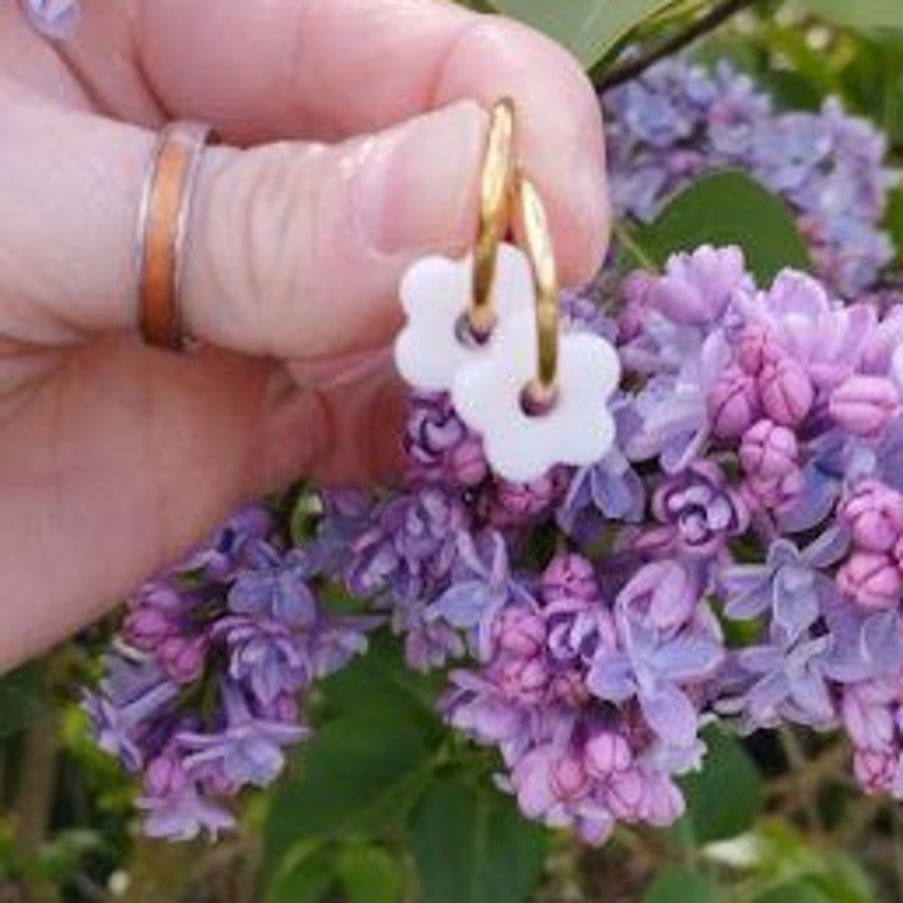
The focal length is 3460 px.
What would you say the width of the white flower pendant at 523,414 is in centimeters?
1.5cm

Give me the depth of the white flower pendant at 523,414. Answer in centimeters.
33.1cm

